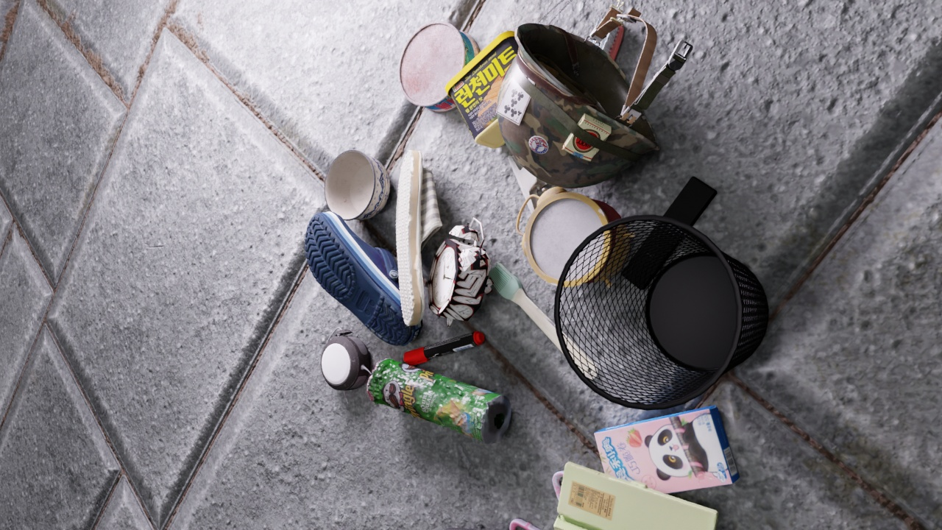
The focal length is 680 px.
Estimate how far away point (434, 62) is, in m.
1.019
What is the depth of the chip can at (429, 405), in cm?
99.1
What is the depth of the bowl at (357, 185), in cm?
111.3
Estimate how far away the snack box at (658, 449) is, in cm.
81.5
